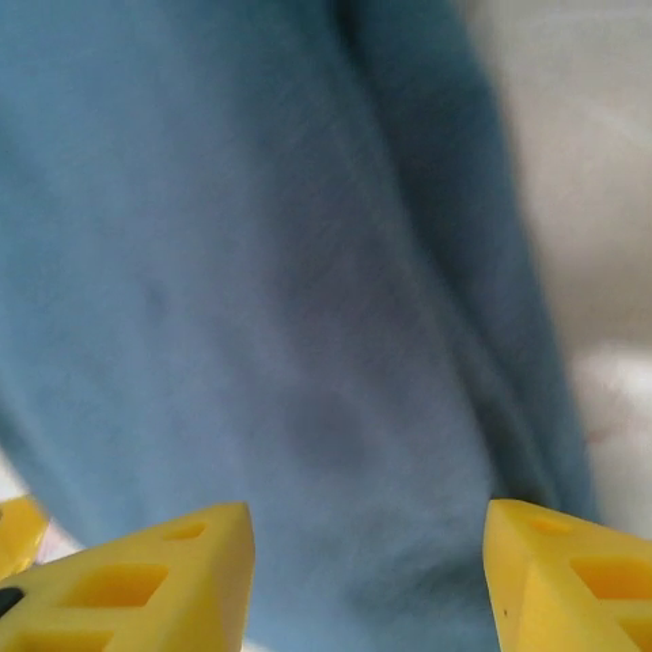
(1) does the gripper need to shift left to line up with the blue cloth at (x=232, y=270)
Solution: Yes.
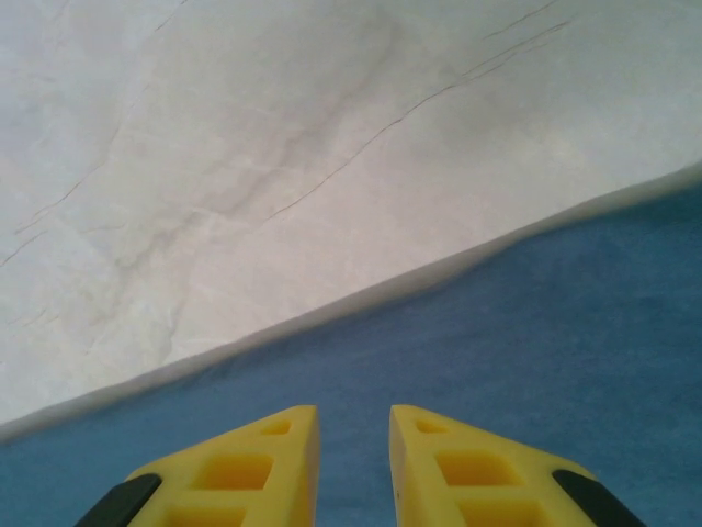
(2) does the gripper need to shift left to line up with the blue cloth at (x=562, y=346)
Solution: No.
